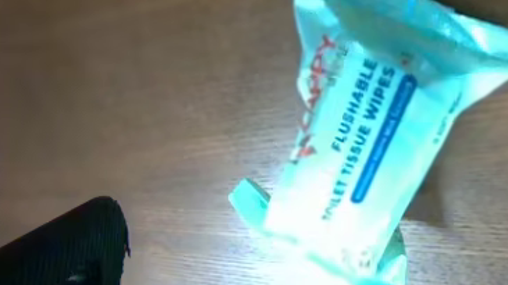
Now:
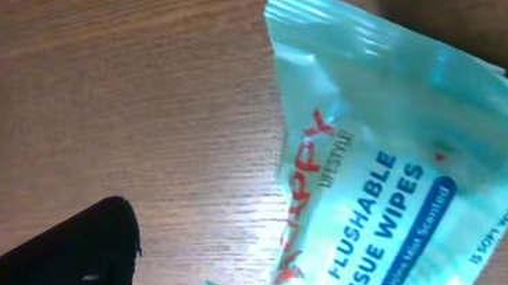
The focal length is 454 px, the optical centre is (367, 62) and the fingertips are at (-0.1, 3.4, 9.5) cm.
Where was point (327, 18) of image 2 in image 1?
out of view
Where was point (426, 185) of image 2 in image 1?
[397, 81]
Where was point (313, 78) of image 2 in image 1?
[322, 14]
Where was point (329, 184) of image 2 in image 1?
[333, 83]
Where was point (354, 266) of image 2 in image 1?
[350, 141]
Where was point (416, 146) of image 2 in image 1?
[390, 55]
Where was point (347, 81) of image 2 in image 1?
[345, 16]
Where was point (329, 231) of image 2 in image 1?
[333, 117]
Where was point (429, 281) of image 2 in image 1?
[402, 153]
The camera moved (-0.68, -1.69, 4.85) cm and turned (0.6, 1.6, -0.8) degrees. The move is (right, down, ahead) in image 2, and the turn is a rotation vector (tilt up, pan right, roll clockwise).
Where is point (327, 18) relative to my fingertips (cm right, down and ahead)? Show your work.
In image 1: out of view, so can't triangulate
Depth by eye ~ 9.8 cm
Right of the camera = (x - centre x) * depth / focal length = (327 - 367) * 9.8 / 454 = -0.9 cm
Down from the camera = (y - centre y) * depth / focal length = (18 - 62) * 9.8 / 454 = -0.9 cm
Offset = (right, down, depth) - fingertips = (-0.9, -0.9, 9.8) - (-0.1, 3.4, 9.5) = (-0.8, -4.3, 0.3) cm
Is that point where the fingertips would close? no
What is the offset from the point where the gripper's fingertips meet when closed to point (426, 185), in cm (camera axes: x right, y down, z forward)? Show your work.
In image 1: (397, 81)
Lens distortion: small
With the camera's turn undone = (397, 81) rotated by (-0.6, -1.6, 0.8) degrees = (384, 86)
Shift in y = 86 - 185 = -99 px
Pixels from centre = 86 - 62 = 24 px
Depth = (focal length * move down - pixels from centre * move ahead) / shift = (454 * (-1.69) - 24 * 4.85) / (-99) = (-767.26 - 116.4) / (-99) = -883.66 / (-99) = 8.9 cm
Right of the camera = (x - centre x) * depth / focal length = (426 - 367) * 8.9 / 454 = 1.2 cm
Down from the camera = (y - centre y) * depth / focal length = (185 - 62) * 8.9 / 454 = 2.4 cm
Offset = (right, down, depth) - fingertips = (1.2, 2.4, 8.9) - (-0.1, 3.4, 9.5) = (1.3, -1.0, -0.6) cm
Is that point where the fingertips would close? maybe
